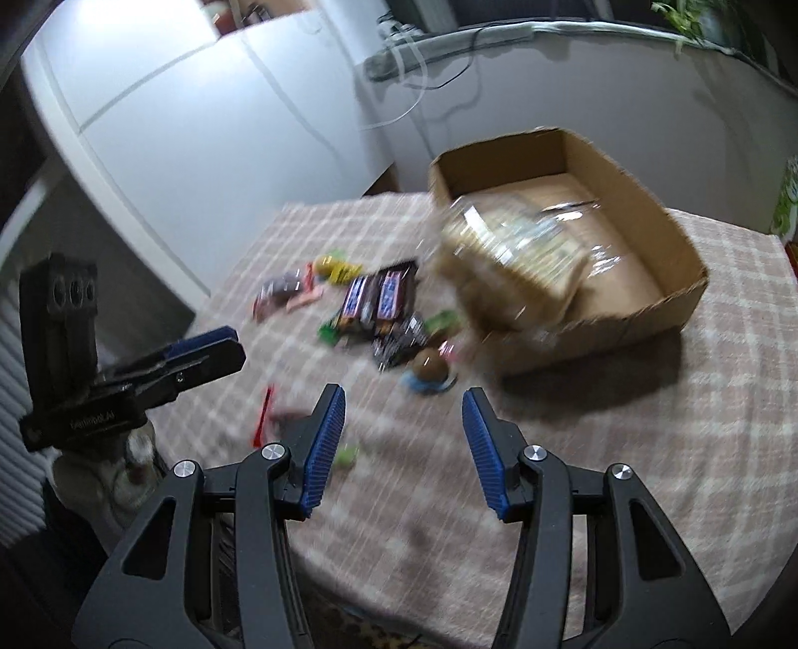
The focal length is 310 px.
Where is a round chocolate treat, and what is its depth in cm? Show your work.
Pixel: (430, 368)
Endpoints: (418, 353), (441, 382)
Span in pixels = sqrt((441 - 418)^2 + (382 - 353)^2) = 37 px
Physical span: about 2.5 cm
Depth = focal length * physical span / span in pixels = 310 * 2.5 / 37 = 20.9 cm
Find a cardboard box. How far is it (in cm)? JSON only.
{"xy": [652, 291], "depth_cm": 17.7}
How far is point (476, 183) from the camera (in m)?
0.325
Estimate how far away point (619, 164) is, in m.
0.483
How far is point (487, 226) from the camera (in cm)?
15.8
